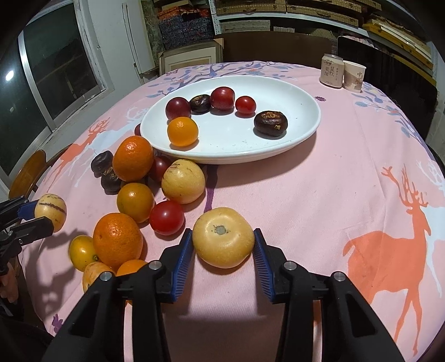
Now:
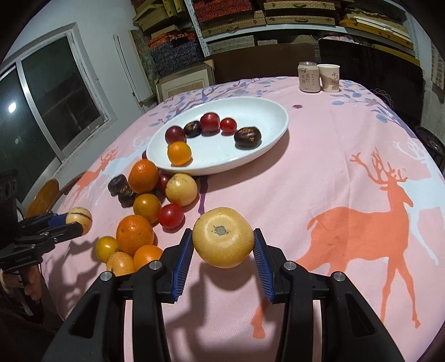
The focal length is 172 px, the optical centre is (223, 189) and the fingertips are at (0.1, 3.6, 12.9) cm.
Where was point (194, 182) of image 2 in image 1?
[201, 173]
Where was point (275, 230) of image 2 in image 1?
[304, 254]
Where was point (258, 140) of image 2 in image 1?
[284, 130]
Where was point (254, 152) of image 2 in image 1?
[279, 144]
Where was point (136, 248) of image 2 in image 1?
[118, 263]
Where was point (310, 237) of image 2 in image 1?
[347, 267]
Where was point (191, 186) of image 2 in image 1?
[197, 180]
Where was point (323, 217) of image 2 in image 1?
[360, 243]
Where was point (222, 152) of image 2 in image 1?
[237, 137]
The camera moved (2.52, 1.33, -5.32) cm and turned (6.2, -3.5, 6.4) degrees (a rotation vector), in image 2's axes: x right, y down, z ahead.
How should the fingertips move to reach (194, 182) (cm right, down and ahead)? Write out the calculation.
Same point in image 1: (201, 173)
Lens distortion: small
Corrected for the turn = (201, 173) rotated by (-6.2, 3.5, -6.4) degrees = (211, 194)
Parallax in x = 211 - 194 = 17 px
Pixels from centre = 211 - 223 = -12 px
Depth = (focal length * move right - pixels from centre * move ahead) / parallax = (172 * 2.52 - (-12) * (-5.32)) / 17 = (433.44 - 63.84) / 17 = 369.6 / 17 = 21.7 cm
Right of the camera = (x - centre x) * depth / focal length = (194 - 223) * 21.7 / 172 = -3.7 cm
Down from the camera = (y - centre y) * depth / focal length = (182 - 189) * 21.7 / 172 = -0.9 cm
From the fingertips = (right, down, depth) - fingertips = (-3.7, -0.9, 21.7) - (0.1, 3.6, 12.9) = (-3.8, -4.5, 8.8) cm
Is that point where the fingertips would close? no
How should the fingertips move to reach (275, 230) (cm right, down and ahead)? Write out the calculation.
Same point in image 1: (304, 254)
Lens distortion: too large to triangulate
Depth: about 15.6 cm
Right of the camera: about 5.0 cm
Down from the camera: about 3.9 cm
From the fingertips = (right, down, depth) - fingertips = (5.0, 3.9, 15.6) - (0.1, 3.6, 12.9) = (4.9, 0.3, 2.7) cm
Is that point where the fingertips would close? no
